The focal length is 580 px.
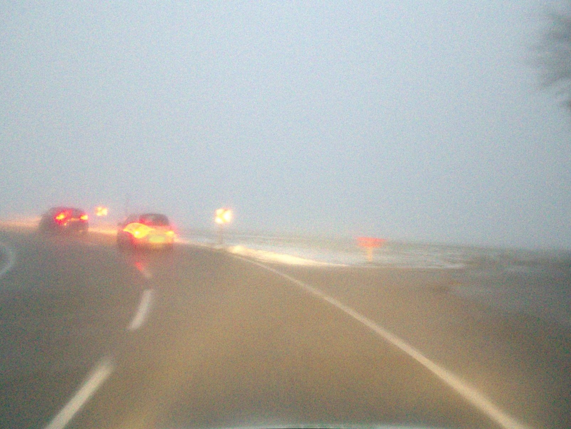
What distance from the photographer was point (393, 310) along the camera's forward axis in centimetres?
955

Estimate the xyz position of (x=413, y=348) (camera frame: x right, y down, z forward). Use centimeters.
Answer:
(152, 152, 681)

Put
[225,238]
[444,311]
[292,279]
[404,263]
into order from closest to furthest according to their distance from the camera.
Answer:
[444,311] → [292,279] → [404,263] → [225,238]

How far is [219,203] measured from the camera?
984 inches

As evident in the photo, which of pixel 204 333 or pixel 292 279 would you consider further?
pixel 292 279

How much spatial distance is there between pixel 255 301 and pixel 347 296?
1.86 meters

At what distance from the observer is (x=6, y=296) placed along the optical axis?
11223mm

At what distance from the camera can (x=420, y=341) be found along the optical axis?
7170 millimetres

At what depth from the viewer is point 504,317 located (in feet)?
29.3

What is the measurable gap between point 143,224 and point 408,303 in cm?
1360

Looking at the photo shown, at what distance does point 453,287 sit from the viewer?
12334 millimetres

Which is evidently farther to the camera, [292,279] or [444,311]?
[292,279]

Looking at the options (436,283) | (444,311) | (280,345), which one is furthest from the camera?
(436,283)

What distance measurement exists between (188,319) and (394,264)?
14204mm

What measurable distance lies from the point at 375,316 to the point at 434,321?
870 millimetres

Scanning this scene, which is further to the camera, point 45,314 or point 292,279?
point 292,279

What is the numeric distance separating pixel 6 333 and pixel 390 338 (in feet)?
16.8

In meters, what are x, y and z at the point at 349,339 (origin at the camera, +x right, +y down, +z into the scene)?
(0.82, 1.51, 7.32)

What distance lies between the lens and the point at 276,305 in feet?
32.9

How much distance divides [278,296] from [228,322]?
2.57 m

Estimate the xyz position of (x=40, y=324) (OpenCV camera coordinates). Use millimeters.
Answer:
(-3600, 1533, 8585)

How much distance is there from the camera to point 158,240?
2140 cm

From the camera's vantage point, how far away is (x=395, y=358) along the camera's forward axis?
20.8 feet
